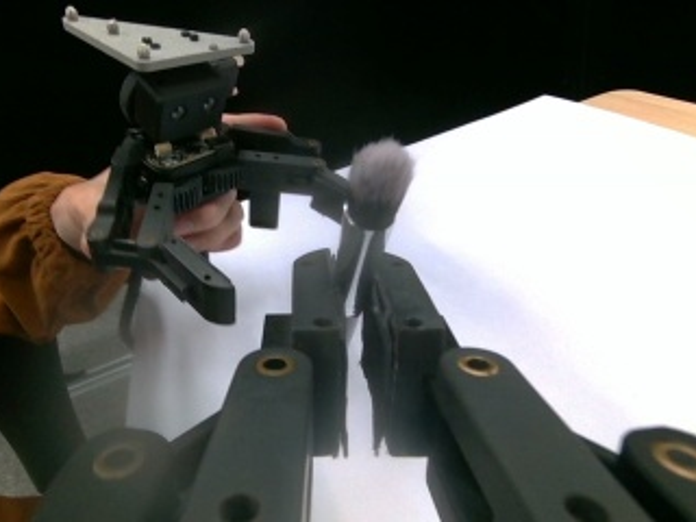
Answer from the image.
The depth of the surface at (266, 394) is 61 mm.
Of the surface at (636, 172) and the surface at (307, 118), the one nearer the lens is the surface at (636, 172).
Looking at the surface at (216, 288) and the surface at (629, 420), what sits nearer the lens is the surface at (216, 288).
